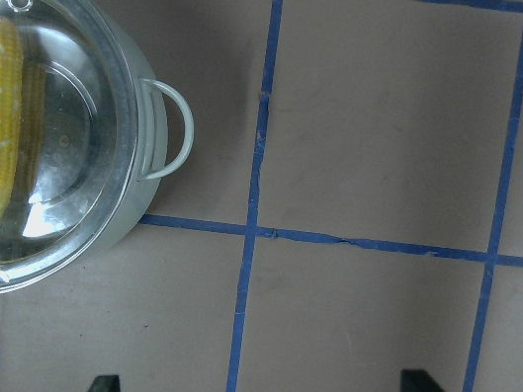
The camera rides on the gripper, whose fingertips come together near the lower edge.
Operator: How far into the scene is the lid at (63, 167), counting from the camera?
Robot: 411 millimetres.
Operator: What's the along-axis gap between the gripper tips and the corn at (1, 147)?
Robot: 217 millimetres.
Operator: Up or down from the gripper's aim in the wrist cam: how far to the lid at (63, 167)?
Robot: Up by 73 millimetres.
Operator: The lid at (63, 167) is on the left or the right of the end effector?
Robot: Left.
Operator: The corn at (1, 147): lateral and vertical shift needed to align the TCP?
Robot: Left by 190 millimetres, up by 89 millimetres.
